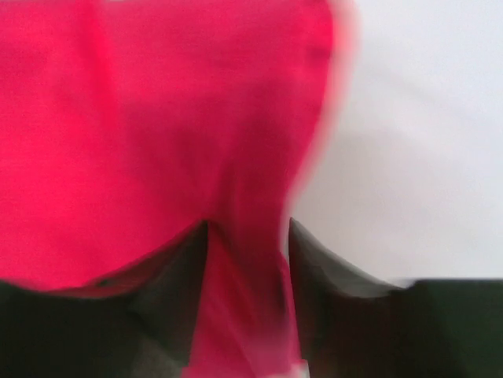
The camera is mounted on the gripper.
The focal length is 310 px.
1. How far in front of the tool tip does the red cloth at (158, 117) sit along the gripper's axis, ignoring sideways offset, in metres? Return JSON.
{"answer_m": 0.040}
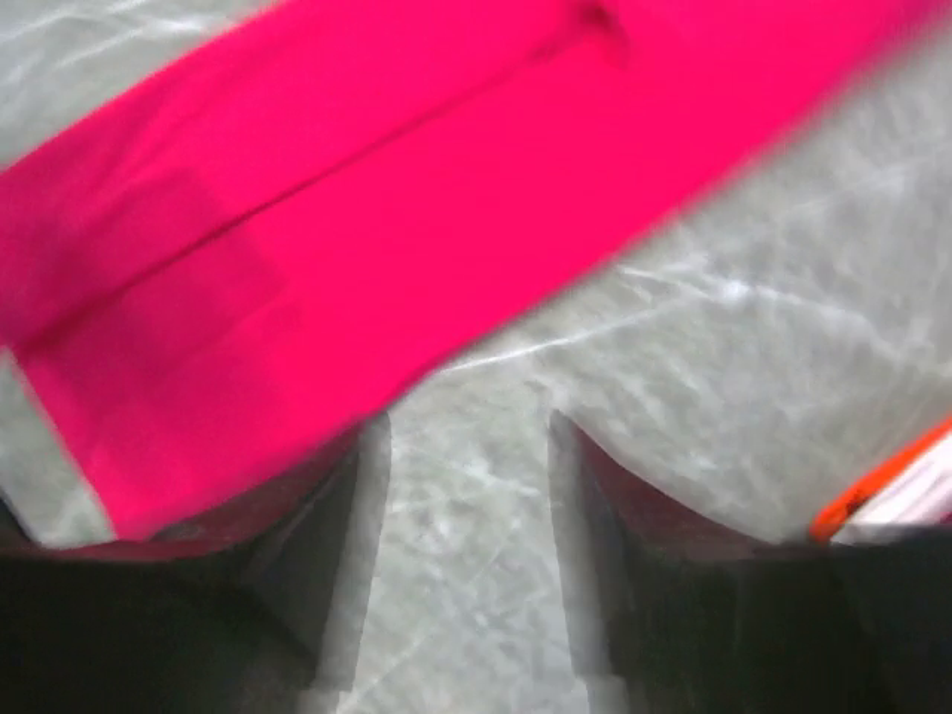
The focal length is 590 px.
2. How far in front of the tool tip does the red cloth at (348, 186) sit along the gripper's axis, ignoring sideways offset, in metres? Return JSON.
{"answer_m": 0.220}
